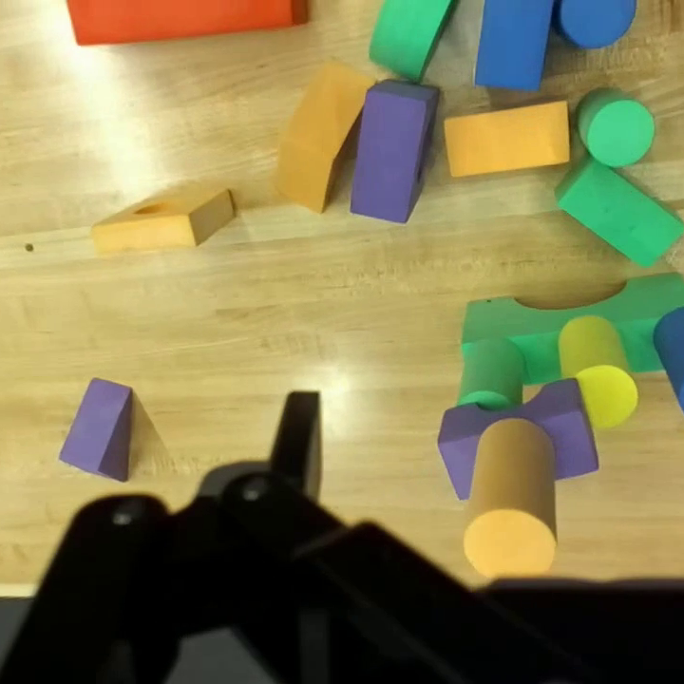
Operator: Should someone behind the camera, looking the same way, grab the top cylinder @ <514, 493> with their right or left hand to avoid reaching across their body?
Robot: Right.
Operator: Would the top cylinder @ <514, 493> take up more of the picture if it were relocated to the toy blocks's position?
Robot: No.
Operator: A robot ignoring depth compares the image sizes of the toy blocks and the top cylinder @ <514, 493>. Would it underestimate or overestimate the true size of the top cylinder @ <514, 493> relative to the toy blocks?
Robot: Overestimate.
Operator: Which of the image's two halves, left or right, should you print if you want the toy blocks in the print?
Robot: Right.
